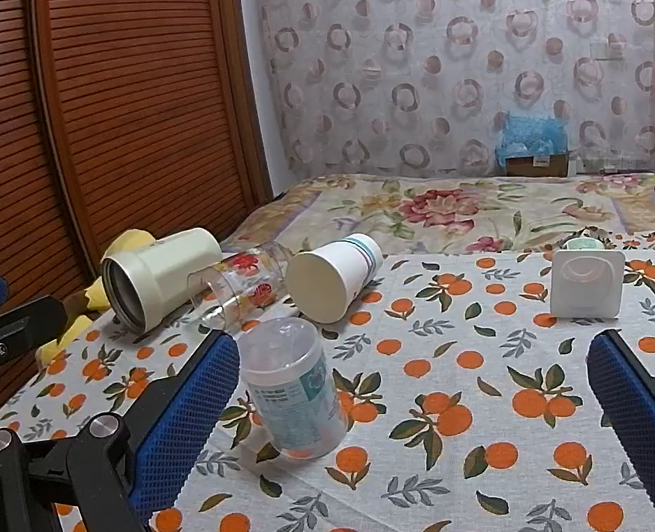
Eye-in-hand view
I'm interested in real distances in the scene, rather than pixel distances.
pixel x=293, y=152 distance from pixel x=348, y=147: 0.4 m
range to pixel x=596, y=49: 1.6 m
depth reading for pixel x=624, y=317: 0.3 m
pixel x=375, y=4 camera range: 1.9 m
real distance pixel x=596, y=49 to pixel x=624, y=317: 1.9 m
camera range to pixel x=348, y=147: 2.4 m
